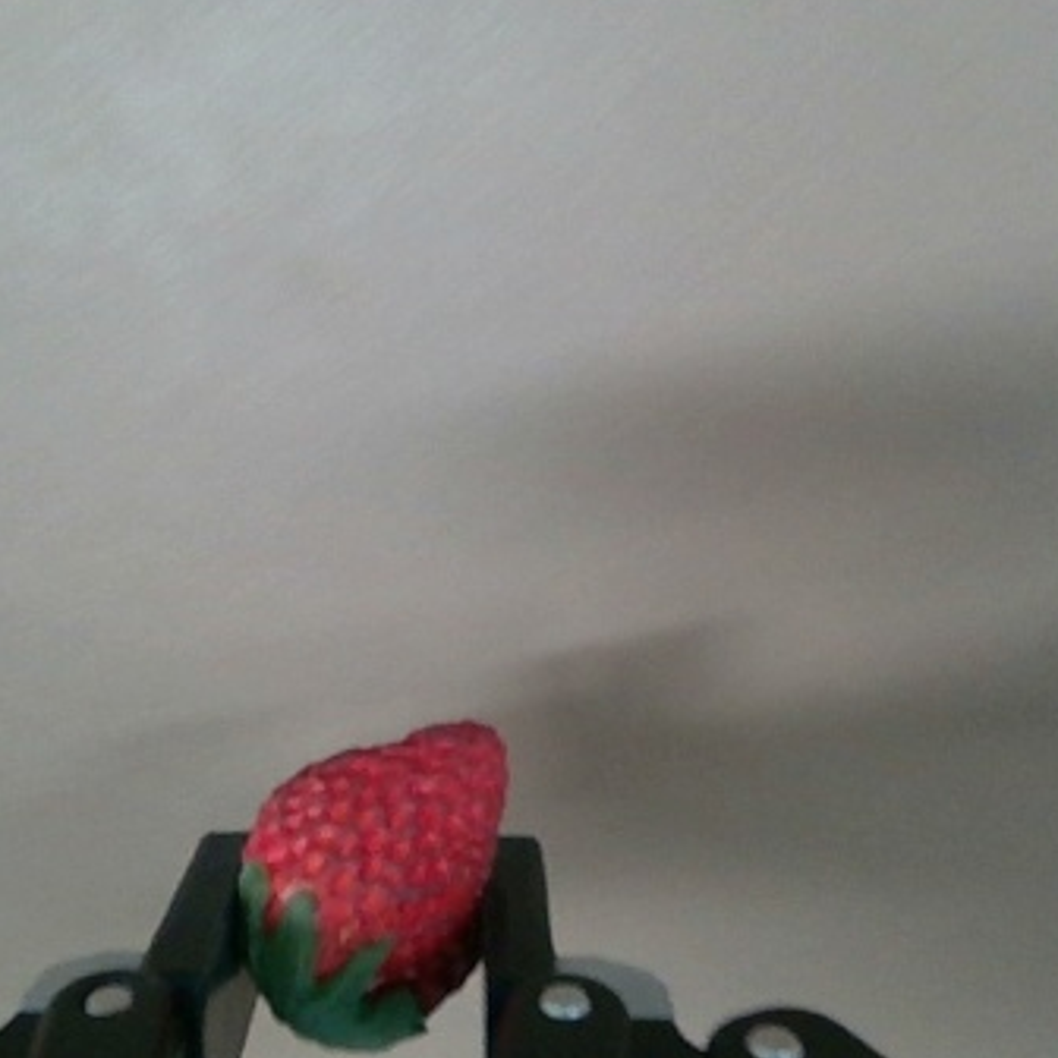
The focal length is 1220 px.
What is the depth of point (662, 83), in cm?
20.5
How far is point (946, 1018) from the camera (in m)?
0.224
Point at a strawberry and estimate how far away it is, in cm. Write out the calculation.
Position in the image: (373, 845)
Edges: (336, 1043), (387, 745)
Apparent size = sqrt((387 - 336)^2 + (1043 - 745)^2) = 302 px
True size: about 3.2 cm
Depth = focal length * true size / apparent size = 1220 * 3.2 / 302 = 12.9 cm
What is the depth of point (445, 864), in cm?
13.6
